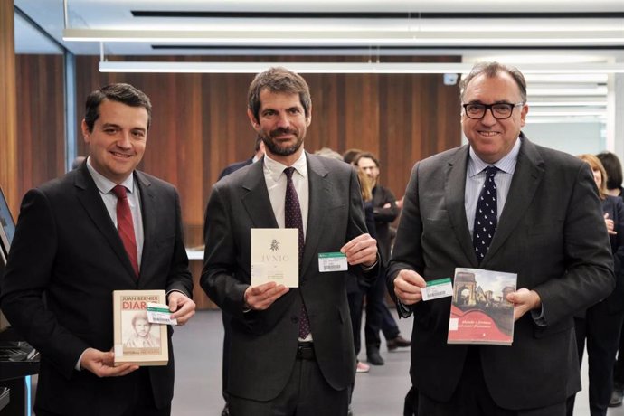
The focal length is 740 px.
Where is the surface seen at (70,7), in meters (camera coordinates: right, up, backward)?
(-2.46, 2.05, -7.62)

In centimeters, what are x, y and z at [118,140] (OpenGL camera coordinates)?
(-62, 22, -238)

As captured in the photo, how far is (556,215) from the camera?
2.30 metres

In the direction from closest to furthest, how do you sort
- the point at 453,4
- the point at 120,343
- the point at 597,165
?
the point at 120,343
the point at 597,165
the point at 453,4

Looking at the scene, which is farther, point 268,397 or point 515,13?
point 515,13

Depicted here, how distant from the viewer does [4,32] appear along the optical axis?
530 cm

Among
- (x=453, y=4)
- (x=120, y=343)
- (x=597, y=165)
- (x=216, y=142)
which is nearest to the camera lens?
(x=120, y=343)

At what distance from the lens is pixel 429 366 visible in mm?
2359

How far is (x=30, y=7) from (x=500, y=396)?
21.6 feet

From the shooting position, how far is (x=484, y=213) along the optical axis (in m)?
2.35

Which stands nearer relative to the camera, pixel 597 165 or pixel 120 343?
pixel 120 343

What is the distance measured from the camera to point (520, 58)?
10.1 metres

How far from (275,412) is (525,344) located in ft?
2.67

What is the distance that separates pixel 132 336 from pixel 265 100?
86 cm

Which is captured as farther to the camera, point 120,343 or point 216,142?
point 216,142

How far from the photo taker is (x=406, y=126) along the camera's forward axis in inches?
402

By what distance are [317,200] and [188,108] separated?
25.8ft

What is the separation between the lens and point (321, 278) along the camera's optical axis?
2471 mm

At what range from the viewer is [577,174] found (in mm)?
2336

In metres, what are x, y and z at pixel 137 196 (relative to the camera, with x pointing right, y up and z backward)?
(-0.59, 0.04, -2.52)

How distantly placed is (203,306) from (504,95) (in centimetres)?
814

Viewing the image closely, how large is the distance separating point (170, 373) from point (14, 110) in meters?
3.83

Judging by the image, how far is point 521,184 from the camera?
2330mm
